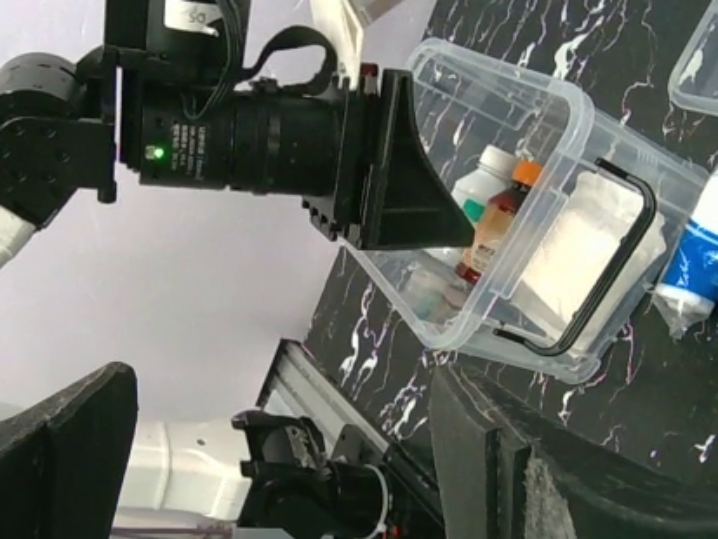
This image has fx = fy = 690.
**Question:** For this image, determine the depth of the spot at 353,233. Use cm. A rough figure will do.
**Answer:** 38 centimetres

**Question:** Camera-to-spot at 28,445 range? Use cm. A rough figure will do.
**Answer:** 9 centimetres

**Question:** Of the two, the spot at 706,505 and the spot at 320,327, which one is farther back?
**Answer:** The spot at 320,327

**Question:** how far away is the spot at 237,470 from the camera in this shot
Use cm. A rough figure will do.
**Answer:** 49 centimetres

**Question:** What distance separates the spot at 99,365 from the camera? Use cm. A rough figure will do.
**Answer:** 77 centimetres

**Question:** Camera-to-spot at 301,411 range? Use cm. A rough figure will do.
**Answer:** 78 centimetres

